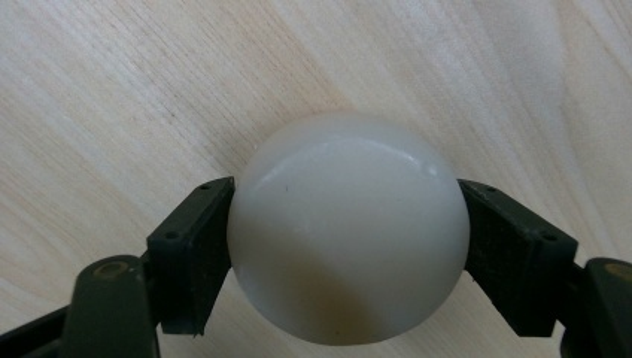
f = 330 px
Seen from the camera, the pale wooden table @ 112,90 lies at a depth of 4 inches.
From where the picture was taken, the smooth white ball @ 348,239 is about 3 inches away.
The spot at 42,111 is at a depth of 4 inches.
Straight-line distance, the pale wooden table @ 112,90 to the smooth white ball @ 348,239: 4 inches.
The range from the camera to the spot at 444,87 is 4 inches.
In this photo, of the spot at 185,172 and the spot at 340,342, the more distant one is the spot at 185,172.
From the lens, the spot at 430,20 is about 4 inches away.
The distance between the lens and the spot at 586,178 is 5 inches.
